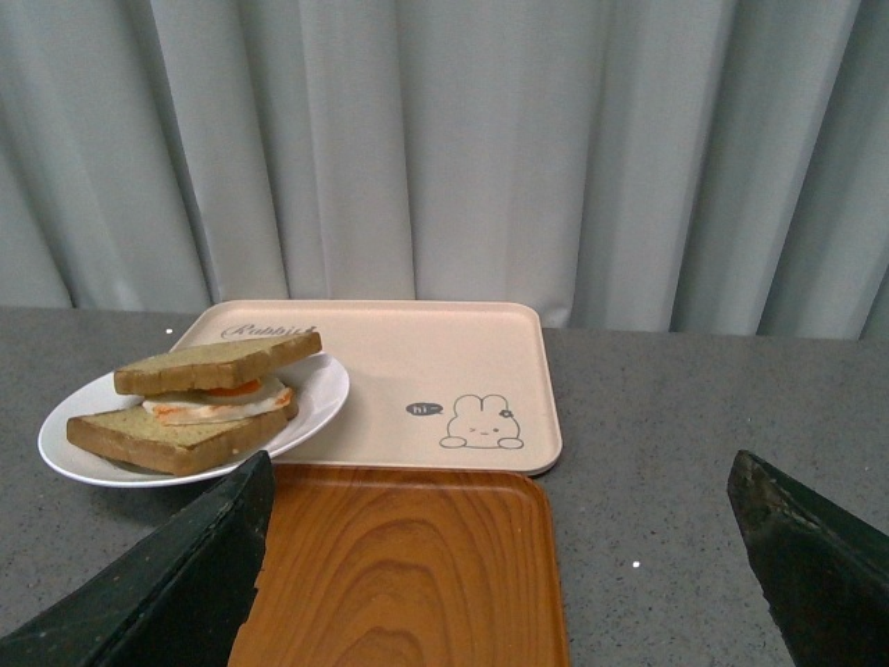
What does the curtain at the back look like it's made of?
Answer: It seems to be made of a soft, light grey fabric.
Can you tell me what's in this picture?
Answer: A sandwich on a white plate rests partly over a pale tray with a rabbit drawing, next to a wood-grain tray on a speckled grey surface, with a grey curtain behind and two dark gripper fingers in front.
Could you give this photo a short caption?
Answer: Sandwich beside two trays
Lateral offset direction of the orange tray at <402, 570> relative to the TCP: left or right? Reply in plain English.
Answer: Measured against the claw, the orange tray at <402, 570> lies left.
